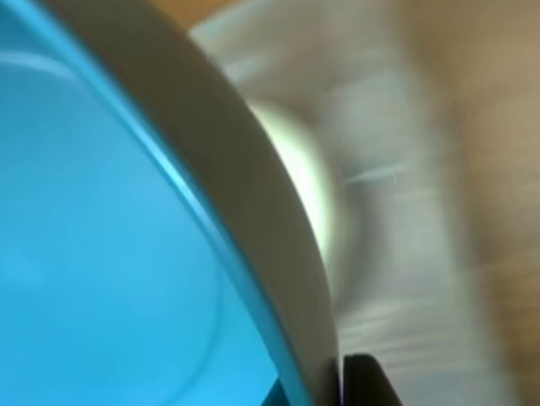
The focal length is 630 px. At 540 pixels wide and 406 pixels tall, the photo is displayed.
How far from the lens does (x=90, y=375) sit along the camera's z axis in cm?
15.0

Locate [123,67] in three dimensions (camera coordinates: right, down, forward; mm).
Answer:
(-16, -15, 71)

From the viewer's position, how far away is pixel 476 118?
0.424m

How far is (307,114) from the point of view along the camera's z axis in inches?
19.87

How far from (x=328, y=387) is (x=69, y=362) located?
0.089 m

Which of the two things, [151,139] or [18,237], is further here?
[18,237]

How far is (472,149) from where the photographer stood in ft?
1.387

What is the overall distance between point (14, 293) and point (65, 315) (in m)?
0.013

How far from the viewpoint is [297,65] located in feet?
1.704

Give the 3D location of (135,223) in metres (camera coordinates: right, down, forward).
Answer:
(-0.028, 0.004, 0.135)

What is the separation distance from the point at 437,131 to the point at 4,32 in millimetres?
358

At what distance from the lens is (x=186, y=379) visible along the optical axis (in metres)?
0.141

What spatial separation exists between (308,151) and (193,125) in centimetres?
42.5

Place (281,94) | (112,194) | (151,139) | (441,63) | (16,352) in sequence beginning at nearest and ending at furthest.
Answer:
(151,139)
(112,194)
(16,352)
(441,63)
(281,94)

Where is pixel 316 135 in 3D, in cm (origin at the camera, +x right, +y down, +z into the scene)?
(3.8, -5.3, 49.6)

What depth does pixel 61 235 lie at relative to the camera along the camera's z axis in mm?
141

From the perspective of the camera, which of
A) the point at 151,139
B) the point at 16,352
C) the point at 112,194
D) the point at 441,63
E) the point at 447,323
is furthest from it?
the point at 441,63

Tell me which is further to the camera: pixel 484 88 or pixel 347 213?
pixel 347 213

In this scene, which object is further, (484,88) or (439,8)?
(439,8)

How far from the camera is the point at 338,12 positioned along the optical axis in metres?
0.505

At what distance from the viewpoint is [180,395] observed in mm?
143

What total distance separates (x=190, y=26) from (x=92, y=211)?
0.495 m

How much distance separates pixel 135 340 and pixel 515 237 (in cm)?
31.5
